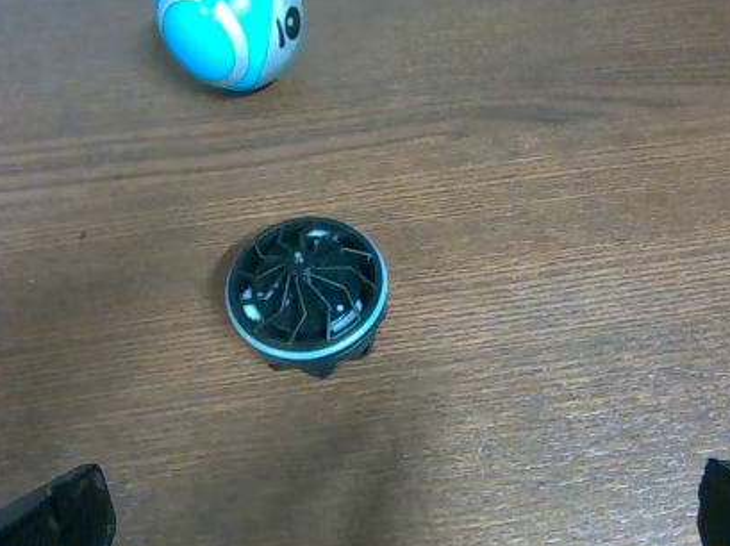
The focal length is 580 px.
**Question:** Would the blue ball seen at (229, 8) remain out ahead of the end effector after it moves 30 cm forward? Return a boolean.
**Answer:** false

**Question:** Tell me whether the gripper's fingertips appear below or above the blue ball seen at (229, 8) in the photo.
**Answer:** below

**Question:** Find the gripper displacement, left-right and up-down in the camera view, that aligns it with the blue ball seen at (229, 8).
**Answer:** 6.2 cm left; 7.6 cm up

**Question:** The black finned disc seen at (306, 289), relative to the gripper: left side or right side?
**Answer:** left

